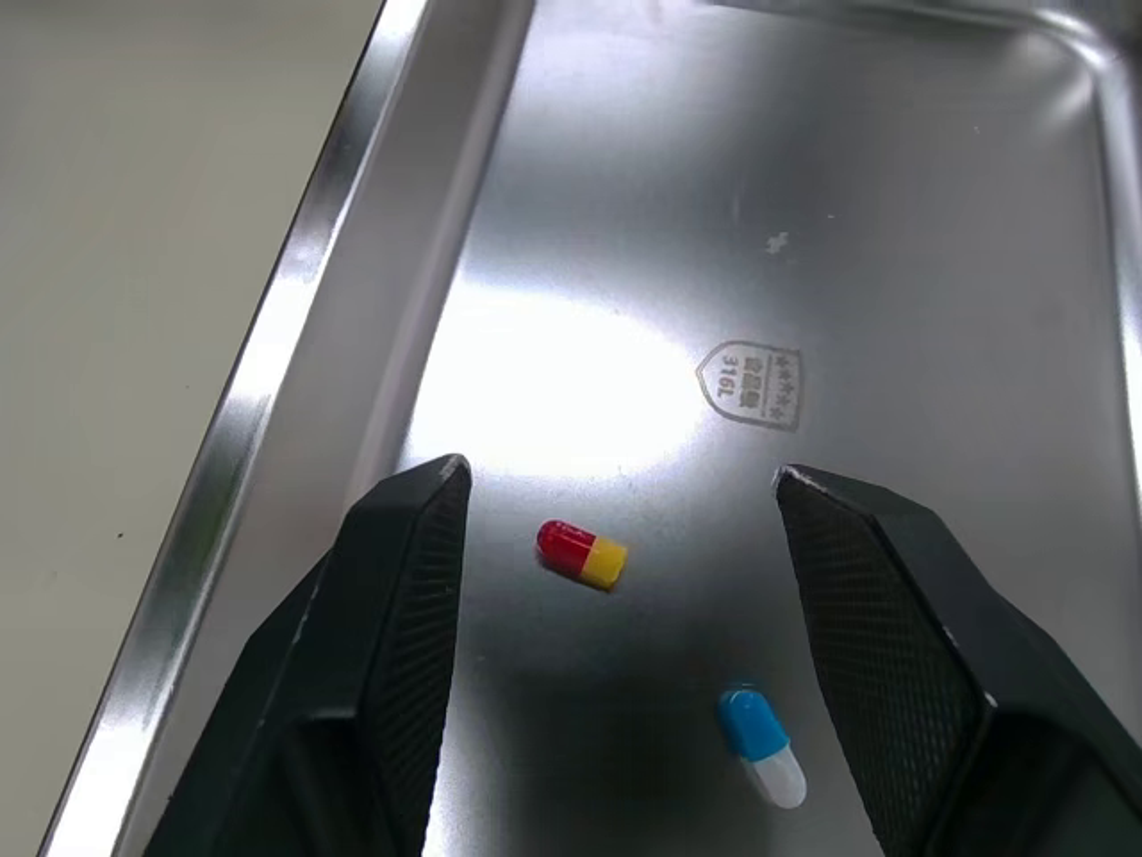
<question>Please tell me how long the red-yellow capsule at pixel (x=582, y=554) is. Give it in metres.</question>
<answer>The estimated length of the red-yellow capsule at pixel (x=582, y=554) is 0.018 m.</answer>
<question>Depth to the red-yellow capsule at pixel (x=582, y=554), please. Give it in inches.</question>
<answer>The red-yellow capsule at pixel (x=582, y=554) lies at roughly 5.4 in from the camera.</answer>
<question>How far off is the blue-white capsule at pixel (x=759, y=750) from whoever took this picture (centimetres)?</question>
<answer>The range from the camera to the blue-white capsule at pixel (x=759, y=750) is 12.6 cm.</answer>
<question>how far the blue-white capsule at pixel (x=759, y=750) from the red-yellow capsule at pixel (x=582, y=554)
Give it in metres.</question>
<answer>A straight line from the blue-white capsule at pixel (x=759, y=750) to the red-yellow capsule at pixel (x=582, y=554) would be 0.048 m long.</answer>
